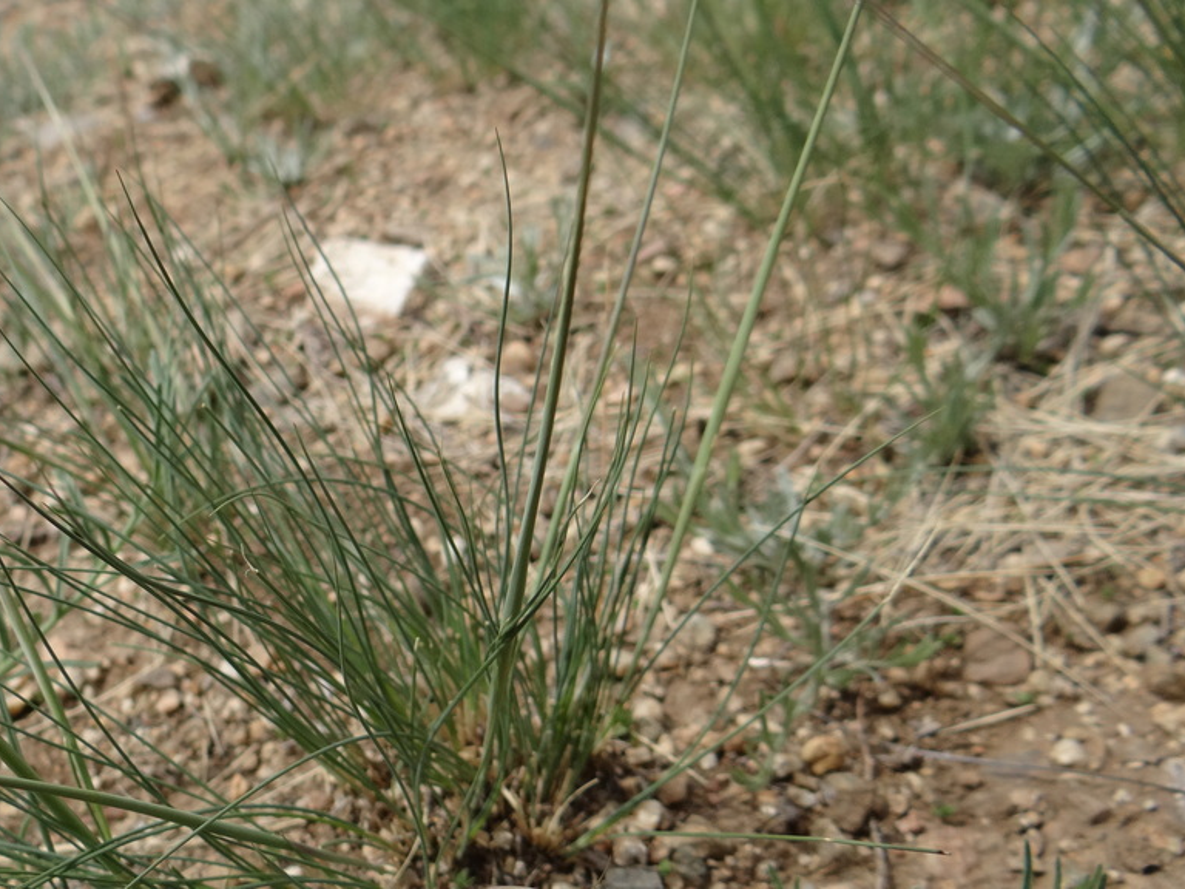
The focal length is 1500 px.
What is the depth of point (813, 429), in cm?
58.1
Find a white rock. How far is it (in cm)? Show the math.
Pixel: (369, 275)
Endpoints: (312, 267), (417, 283)
Apparent size = sqrt((417 - 312)^2 + (283 - 267)^2) = 106 px
Actual size ≈ 4.8 cm
Distance from the camera = focal length * actual size / apparent size = 1500 * 4.8 / 106 = 67.9 cm
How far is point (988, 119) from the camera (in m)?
0.645
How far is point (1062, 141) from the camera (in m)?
0.622
